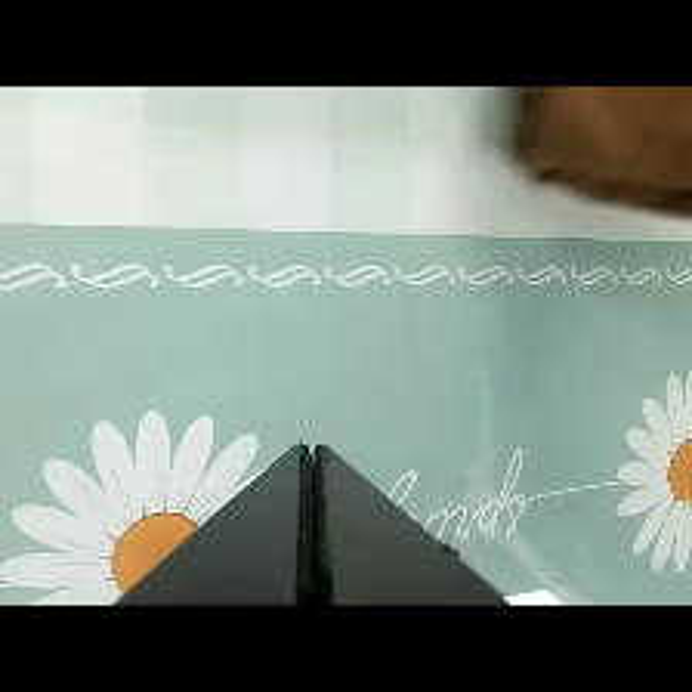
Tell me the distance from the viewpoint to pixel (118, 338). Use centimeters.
28.1 centimeters
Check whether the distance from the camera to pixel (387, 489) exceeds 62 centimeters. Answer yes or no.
no
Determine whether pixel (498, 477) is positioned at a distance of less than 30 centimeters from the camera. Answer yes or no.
no
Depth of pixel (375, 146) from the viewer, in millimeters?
317 millimeters
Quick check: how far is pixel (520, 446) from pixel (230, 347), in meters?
0.161 meters
